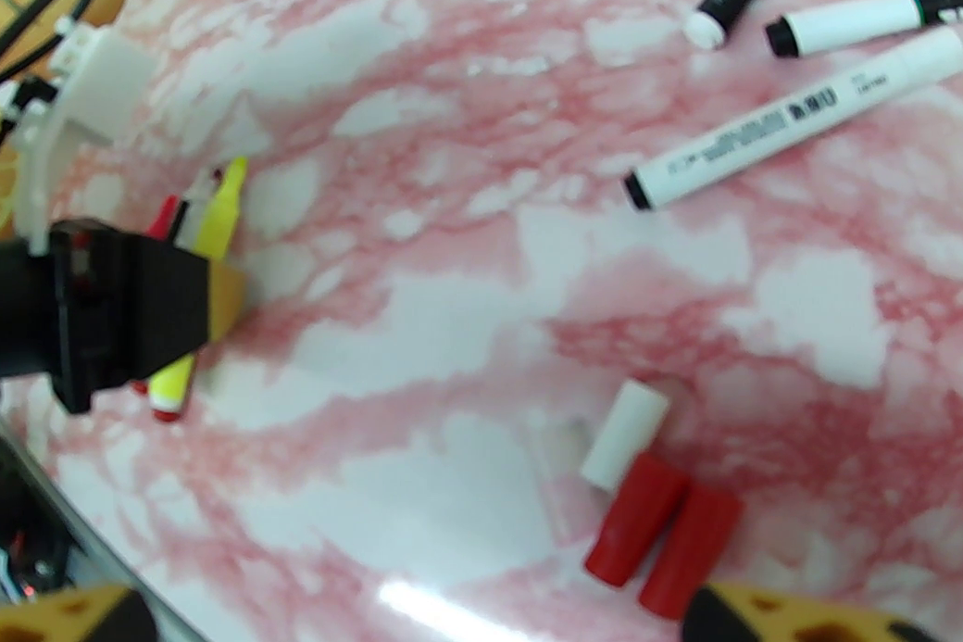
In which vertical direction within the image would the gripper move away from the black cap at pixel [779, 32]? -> down
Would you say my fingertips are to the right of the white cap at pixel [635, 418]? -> Nope.
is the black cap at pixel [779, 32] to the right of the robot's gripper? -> Yep.
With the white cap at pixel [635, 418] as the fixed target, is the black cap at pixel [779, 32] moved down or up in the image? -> down
